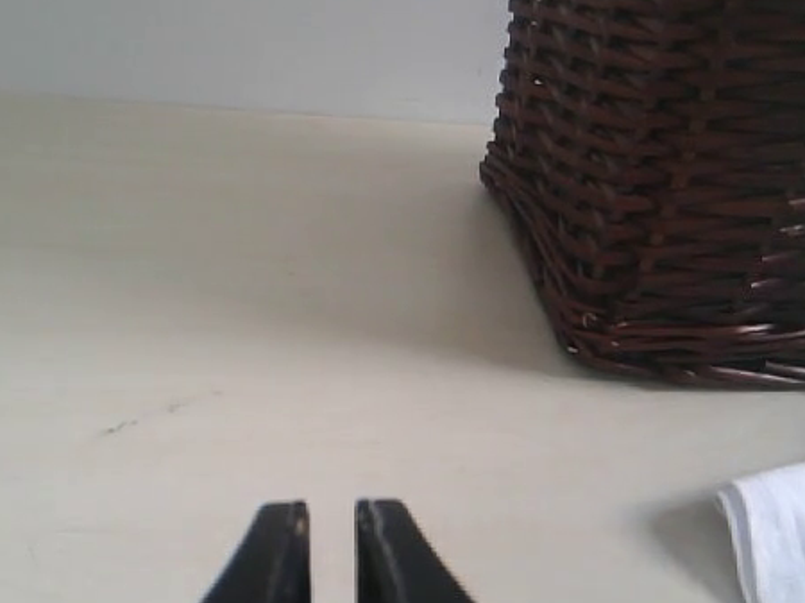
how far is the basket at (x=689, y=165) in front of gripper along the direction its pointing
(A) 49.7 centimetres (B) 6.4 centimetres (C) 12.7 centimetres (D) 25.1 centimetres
D
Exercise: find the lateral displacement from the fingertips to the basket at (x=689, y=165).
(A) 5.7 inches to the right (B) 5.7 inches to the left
A
